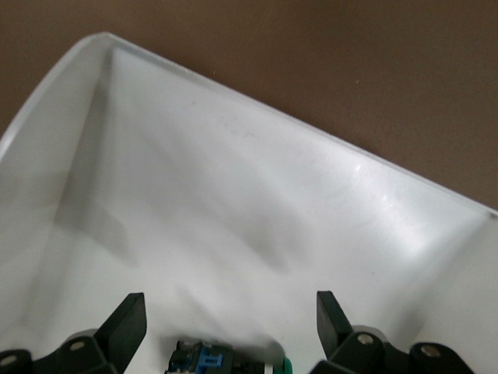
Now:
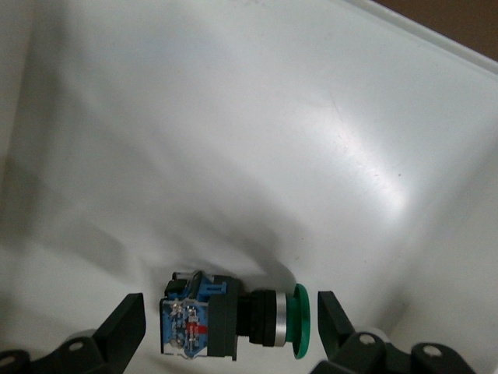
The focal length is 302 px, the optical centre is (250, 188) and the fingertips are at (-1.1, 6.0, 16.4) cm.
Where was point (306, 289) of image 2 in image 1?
[291, 363]
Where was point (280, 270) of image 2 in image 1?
[272, 345]
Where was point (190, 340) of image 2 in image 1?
out of view
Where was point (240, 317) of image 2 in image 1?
out of view
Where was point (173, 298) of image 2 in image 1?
[175, 368]
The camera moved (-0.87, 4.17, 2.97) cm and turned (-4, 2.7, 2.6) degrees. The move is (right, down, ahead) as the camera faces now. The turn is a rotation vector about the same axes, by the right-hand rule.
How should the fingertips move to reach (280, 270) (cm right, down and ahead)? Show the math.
Match in image 1: (272, 345)
Lens distortion: small
Without the rotation = (272, 345) rotated by (4, -2.7, -2.6) degrees = (264, 318)
Shift in y = 318 - 270 = 48 px
Pixels from centre = 318 - 188 = 130 px
Depth = (focal length · move down - pixels from centre · move ahead) / shift = (302 · 4.17 - 130 · 2.97) / 48 = (1259.34 - 386.1) / 48 = 873.24 / 48 = 18.2 cm
Right of the camera = (x - centre x) · depth / focal length = (280 - 250) · 18.2 / 302 = 1.8 cm
Down from the camera = (y - centre y) · depth / focal length = (270 - 188) · 18.2 / 302 = 4.9 cm
Offset = (right, down, depth) - fingertips = (1.8, 4.9, 18.2) - (-1.1, 6.0, 16.4) = (2.9, -1.1, 1.8) cm
Between the fingers? no
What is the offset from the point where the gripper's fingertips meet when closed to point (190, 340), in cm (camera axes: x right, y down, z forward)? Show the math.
Match in image 1: out of view, so can't triangulate
Depth by eye ≈ 15.4 cm
Right of the camera = (x - centre x) · depth / focal length = (190 - 250) · 15.4 / 302 = -3.1 cm
Down from the camera = (y - centre y) · depth / focal length = (340 - 188) · 15.4 / 302 = 7.8 cm
Offset = (right, down, depth) - fingertips = (-3.1, 7.8, 15.4) - (-1.1, 6.0, 16.4) = (-2.0, 1.8, -1.0) cm
Between the fingers? maybe
